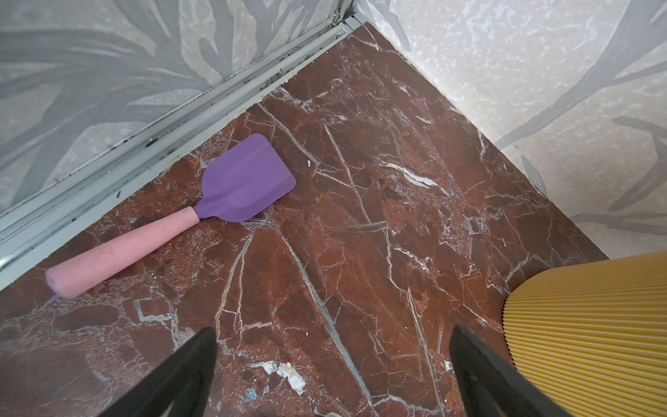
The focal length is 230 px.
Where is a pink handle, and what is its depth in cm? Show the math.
Location: (75, 275)
Edges: (117, 237), (129, 264)
Size in the image = √((129 - 117)² + (264 - 237)²) = 30 px
Actual size ≈ 2.3 cm
Distance from the camera = focal length · actual size / size in the image = 230 · 2.3 / 30 = 17.6 cm
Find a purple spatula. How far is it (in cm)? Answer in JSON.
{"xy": [248, 178], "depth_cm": 24.3}
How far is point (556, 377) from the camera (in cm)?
25.9
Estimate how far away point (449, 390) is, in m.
0.267
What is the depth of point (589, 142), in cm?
37.9
